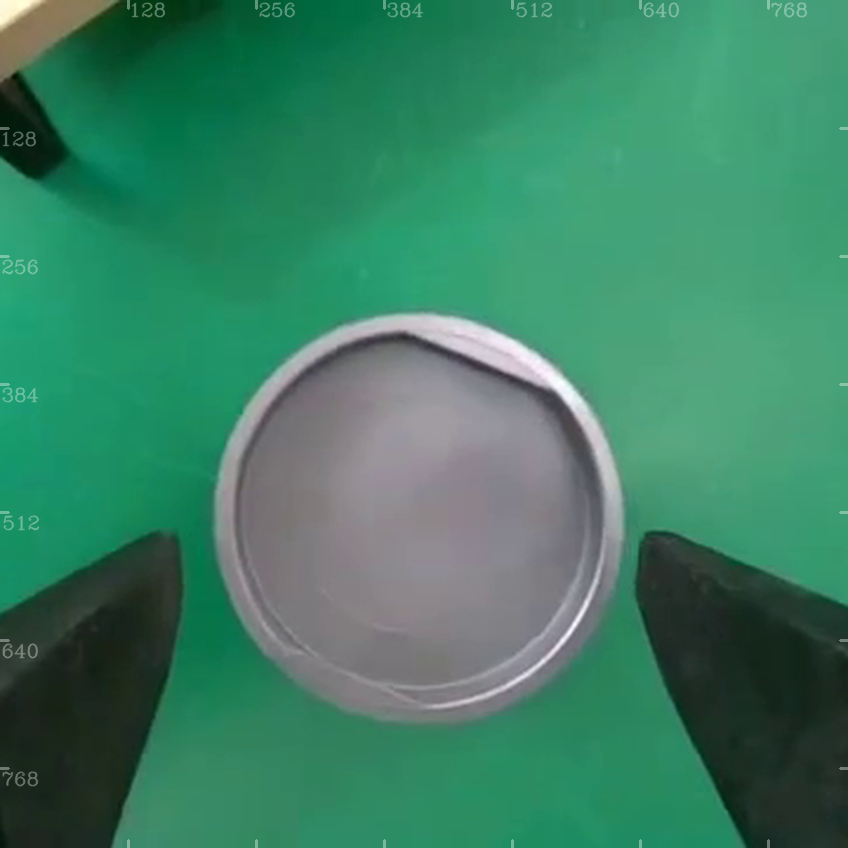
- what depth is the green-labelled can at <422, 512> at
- 12.3 centimeters
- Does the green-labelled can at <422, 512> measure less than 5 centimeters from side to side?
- no
